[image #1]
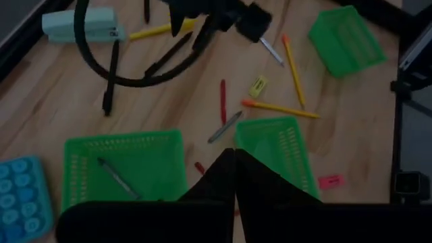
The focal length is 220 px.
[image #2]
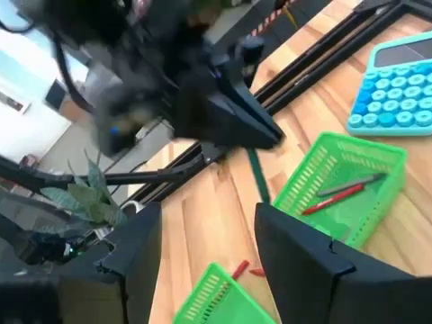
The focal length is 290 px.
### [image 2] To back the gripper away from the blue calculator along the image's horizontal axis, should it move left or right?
Left

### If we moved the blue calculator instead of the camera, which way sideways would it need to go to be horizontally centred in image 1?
Right

